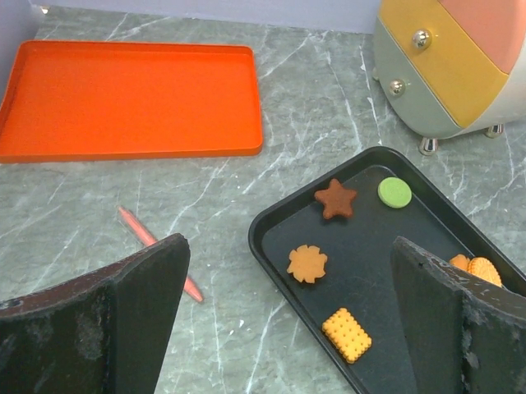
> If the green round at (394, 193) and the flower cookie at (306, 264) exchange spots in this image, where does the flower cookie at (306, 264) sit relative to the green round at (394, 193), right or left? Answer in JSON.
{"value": "right"}
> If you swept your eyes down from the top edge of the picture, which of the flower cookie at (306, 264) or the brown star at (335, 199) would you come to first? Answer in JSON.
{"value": "the brown star"}
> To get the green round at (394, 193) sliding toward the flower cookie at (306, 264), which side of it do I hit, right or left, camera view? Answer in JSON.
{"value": "right"}
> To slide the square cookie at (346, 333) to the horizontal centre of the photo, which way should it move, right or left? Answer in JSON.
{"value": "left"}
